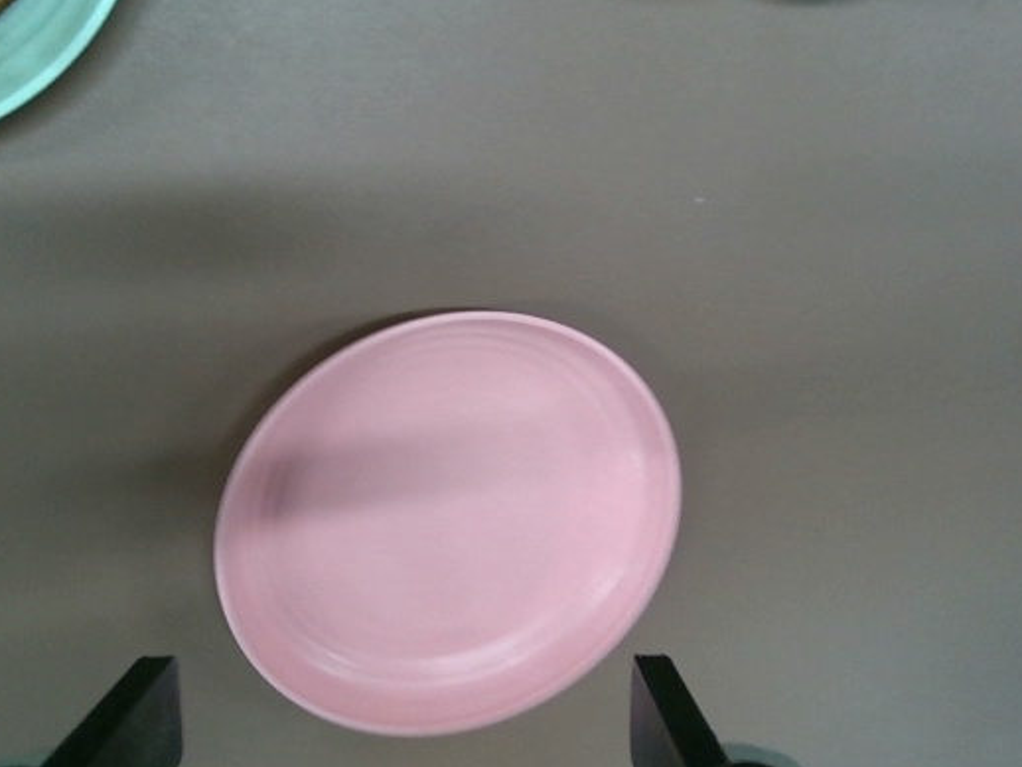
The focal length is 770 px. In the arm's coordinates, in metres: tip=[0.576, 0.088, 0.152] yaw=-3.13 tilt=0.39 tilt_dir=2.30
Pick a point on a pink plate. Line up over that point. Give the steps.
Pink plate: pixel (446, 521)
Where the gripper would land: (328, 405)
Offset right in the image: about 0.048 m
Offset up in the image: about -0.065 m
Image right, in the arm's axes = (cos(yaw), sin(yaw)) = (cos(-3.13), sin(-3.13)) = (-1.000, -0.012)
Image up, in the arm's axes = (-sin(yaw), cos(yaw)) = (0.012, -1.000)
Move = offset right * image right + offset up * image up = 0.048 * (-1.000, -0.012) + (-0.065) * (0.012, -1.000) = (-0.049, 0.064) m
Goal = tip + move = (0.576, 0.088) + (-0.049, 0.064) = (0.527, 0.152) m
Distance to move = sqrt((-0.049)^2 + 0.064^2) = 0.081 m
Already lined up (within 0.02 m)? 0.081 >= 0.02, so no
